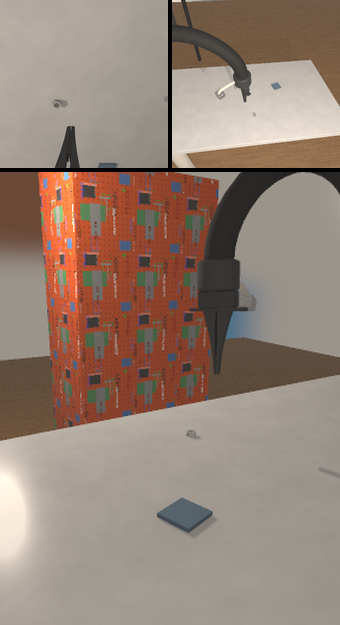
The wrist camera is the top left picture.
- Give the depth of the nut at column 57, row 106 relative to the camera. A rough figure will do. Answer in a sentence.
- The distance between the lens and the nut at column 57, row 106 is 26 cm.
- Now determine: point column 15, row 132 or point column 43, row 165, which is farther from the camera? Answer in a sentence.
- Seen from the camera, of point column 15, row 132 and point column 43, row 165 the further one is point column 43, row 165.
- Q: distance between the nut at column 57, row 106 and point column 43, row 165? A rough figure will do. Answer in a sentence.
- Going straight from the nut at column 57, row 106 to point column 43, row 165 covers 20 cm.
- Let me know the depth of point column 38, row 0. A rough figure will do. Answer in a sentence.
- The z-distance from the camera to point column 38, row 0 is 18 cm.
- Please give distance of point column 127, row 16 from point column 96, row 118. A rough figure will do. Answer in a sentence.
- Measured point to point, point column 127, row 16 and point column 96, row 118 are 20 cm apart.
